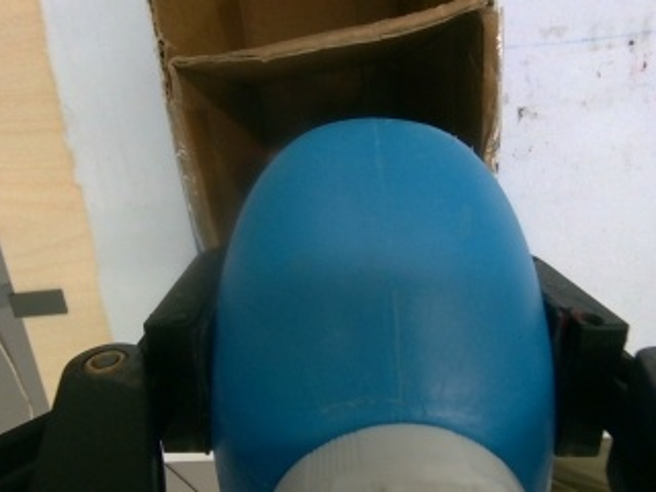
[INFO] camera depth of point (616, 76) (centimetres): 29.1
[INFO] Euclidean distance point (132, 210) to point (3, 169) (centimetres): 10.6
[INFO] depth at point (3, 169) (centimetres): 33.1
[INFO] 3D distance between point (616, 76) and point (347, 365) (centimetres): 31.9
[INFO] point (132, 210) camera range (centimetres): 32.8
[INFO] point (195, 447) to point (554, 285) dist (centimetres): 7.3
